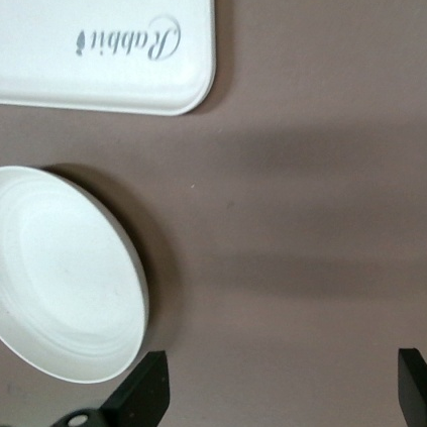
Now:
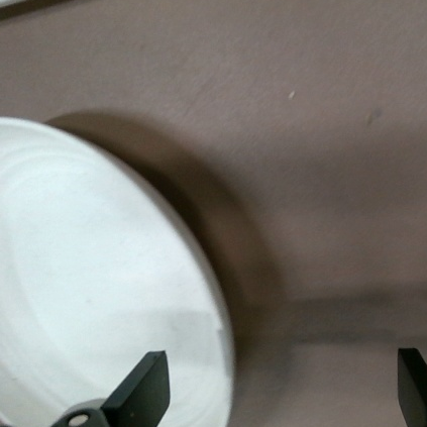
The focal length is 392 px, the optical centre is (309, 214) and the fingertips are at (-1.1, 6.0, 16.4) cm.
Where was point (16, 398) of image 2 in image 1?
[8, 324]
